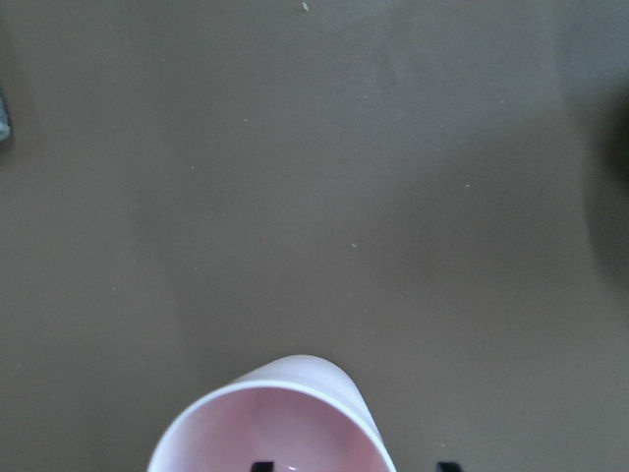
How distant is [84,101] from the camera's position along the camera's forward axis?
0.756 feet

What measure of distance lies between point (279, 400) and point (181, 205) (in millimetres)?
106

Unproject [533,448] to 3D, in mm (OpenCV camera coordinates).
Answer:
(98, 97, 204)

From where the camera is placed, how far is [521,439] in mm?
205

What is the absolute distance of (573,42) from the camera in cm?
21.0

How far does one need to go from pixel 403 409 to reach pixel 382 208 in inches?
3.68

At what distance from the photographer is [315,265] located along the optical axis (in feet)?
0.710

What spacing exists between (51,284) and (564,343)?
0.811 feet

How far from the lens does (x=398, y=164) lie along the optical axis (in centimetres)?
21.5

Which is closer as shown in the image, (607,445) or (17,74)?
(607,445)

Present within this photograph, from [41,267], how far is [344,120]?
0.168m

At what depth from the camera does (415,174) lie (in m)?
0.214

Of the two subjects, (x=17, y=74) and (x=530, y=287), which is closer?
(x=530, y=287)

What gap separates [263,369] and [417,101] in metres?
0.141

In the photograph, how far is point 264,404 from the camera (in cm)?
21.5

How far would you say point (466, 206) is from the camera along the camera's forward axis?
0.693ft

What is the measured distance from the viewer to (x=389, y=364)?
212 millimetres

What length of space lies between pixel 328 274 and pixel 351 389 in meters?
0.053

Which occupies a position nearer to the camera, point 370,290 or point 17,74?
point 370,290

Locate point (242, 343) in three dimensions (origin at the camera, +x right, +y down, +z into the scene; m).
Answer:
(-0.035, 0.052, 0.218)

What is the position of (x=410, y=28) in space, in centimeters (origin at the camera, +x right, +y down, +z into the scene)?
(4.5, -9.9, 21.7)
